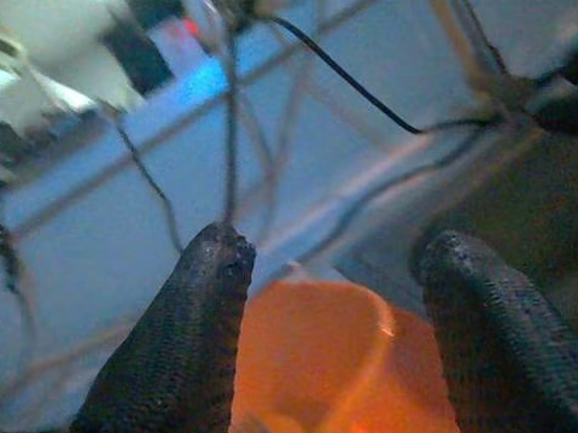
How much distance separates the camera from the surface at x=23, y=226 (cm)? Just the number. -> 48.2
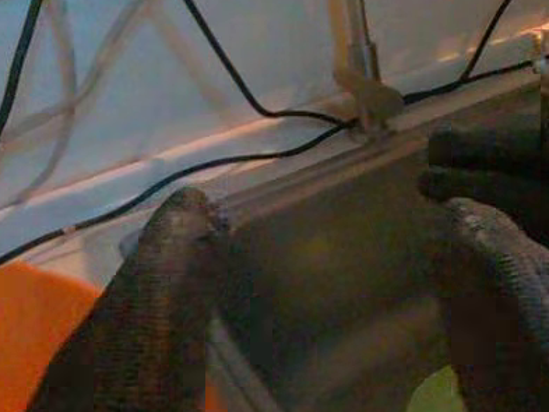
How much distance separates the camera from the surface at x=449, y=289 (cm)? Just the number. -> 9.2
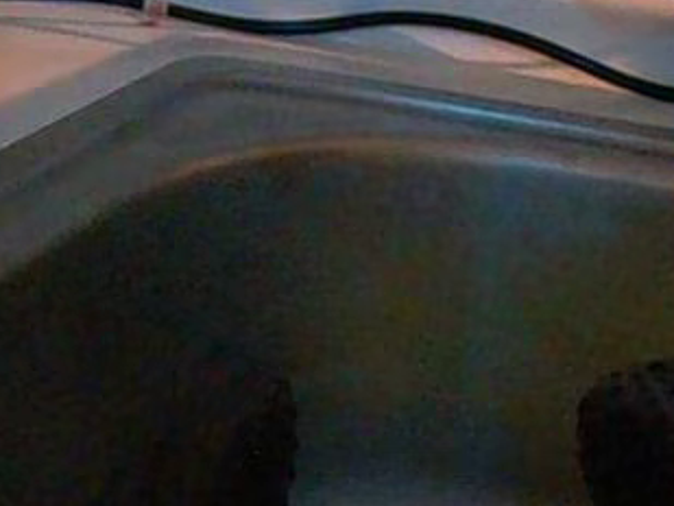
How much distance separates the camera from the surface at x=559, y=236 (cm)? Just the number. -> 27.7
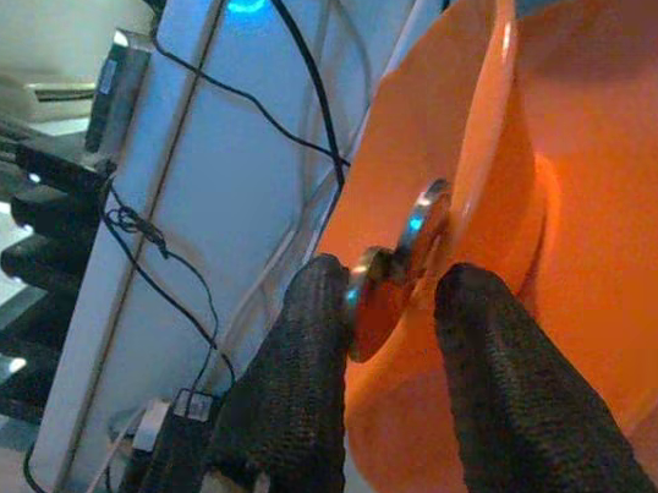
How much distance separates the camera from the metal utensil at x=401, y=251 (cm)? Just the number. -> 9.8
